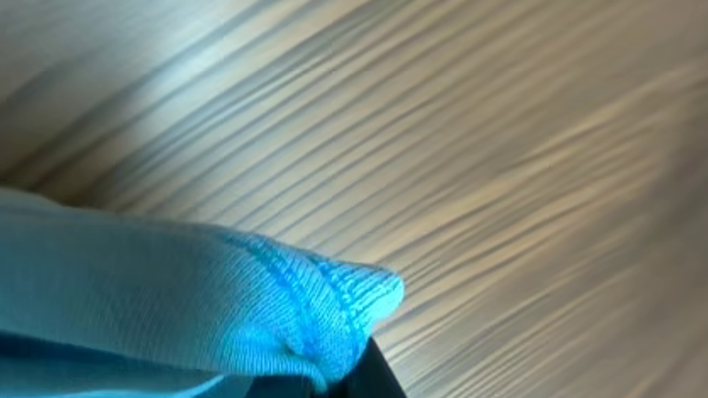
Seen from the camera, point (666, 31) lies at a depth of 11.8 inches.
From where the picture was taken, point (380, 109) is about 9.4 inches away.
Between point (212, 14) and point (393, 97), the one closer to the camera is point (212, 14).
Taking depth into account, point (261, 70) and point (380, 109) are 2.2 inches apart.
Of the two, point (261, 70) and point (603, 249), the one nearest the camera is point (261, 70).
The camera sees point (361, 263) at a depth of 9.7 inches.
